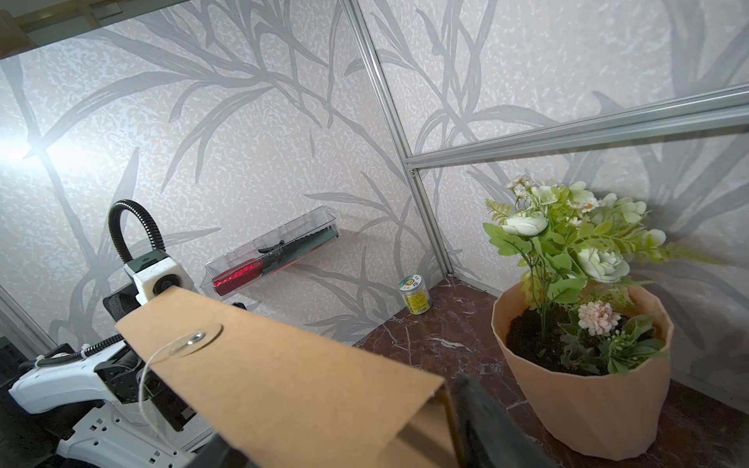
Depth-wise, along the approach, the round button located at <194, 339> lies in front of the fingers by 1.2 in.
Relative to the jaws, the side-to-side position of the round button located at <194, 339> is 3.3 in left.
